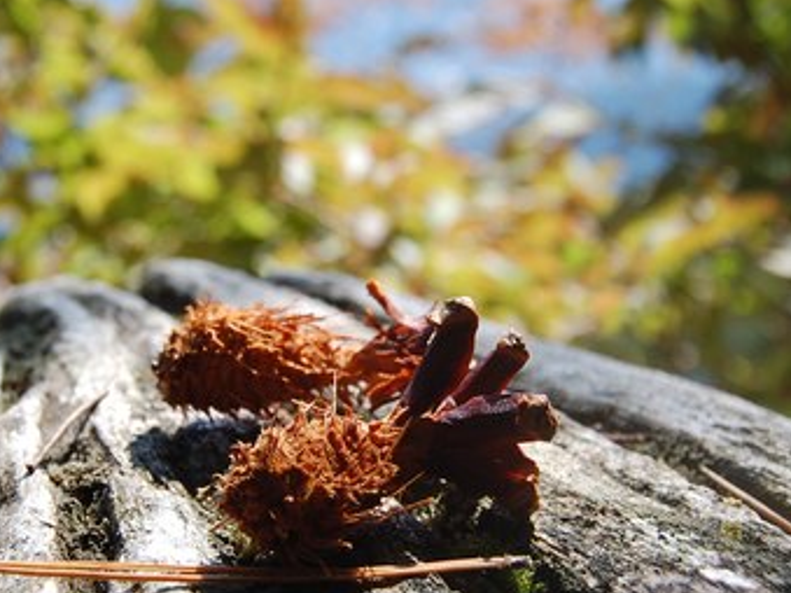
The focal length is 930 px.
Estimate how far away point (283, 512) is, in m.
0.128
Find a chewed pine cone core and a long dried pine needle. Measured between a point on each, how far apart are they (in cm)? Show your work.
Chewed pine cone core: at (309, 482), depth: about 12.7 cm
Long dried pine needle: at (82, 570), depth: about 12.9 cm
Difference in the image plane: about 3.4 cm
Depth difference = 12.9 - 12.7 = 0.2 cm
Total distance = sqrt(difference in the image plane^2 + depth difference^2) = sqrt(3.4^2 + 0.2^2) = 3.4 cm
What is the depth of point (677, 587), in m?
0.126
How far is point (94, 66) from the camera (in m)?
0.388
